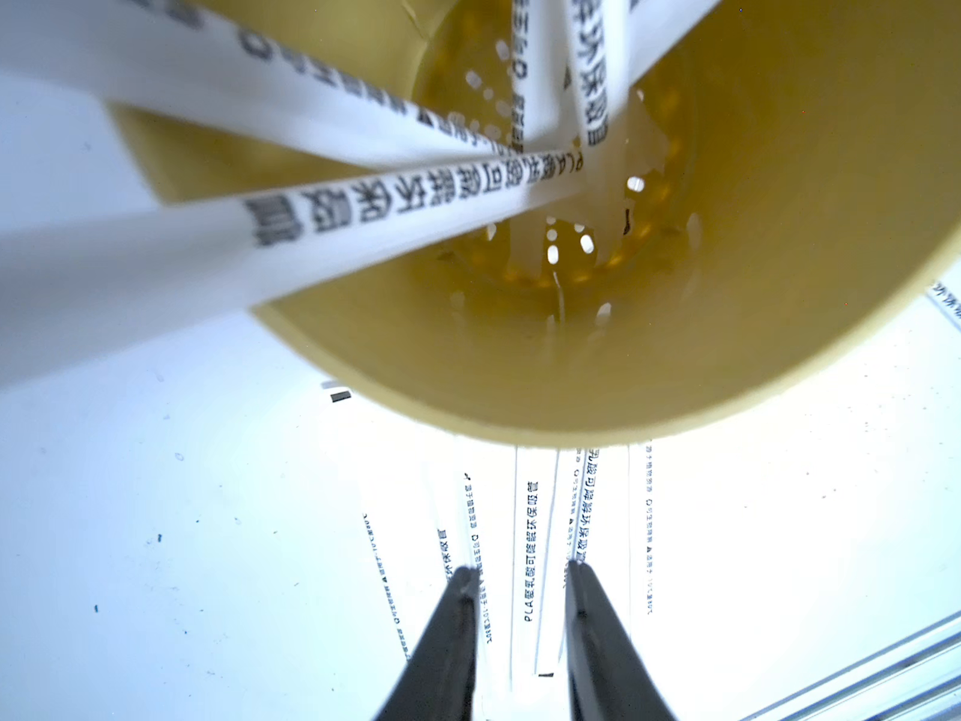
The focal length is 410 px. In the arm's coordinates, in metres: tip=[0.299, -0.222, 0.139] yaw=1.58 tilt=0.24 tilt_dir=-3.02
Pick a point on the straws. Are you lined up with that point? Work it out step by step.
Straws: at (403, 194)
Where the gripper would land: (530, 394)
Error right in the image ≈ -0.018 m
Error up in the image ≈ 0.079 m
Image right, in the arm's axes = (cos(yaw), sin(yaw)) = (cos(1.58), sin(1.58)) = (-0.009, 1.000)
Image up, in the arm's axes = (-sin(yaw), cos(yaw)) = (-1.000, -0.009)
Move = error right × image right + error up × image up = -0.018 × (-0.009, 1.000) + 0.079 × (-1.000, -0.009) = (-0.079, -0.019) m
Goal = tip + move = (0.299, -0.222) + (-0.079, -0.019) = (0.220, -0.241) m
Distance to move = √((-0.079)² + (-0.019)²) = 0.081 m
Lined up (within 0.02 m)? 0.081 ≥ 0.02, so no
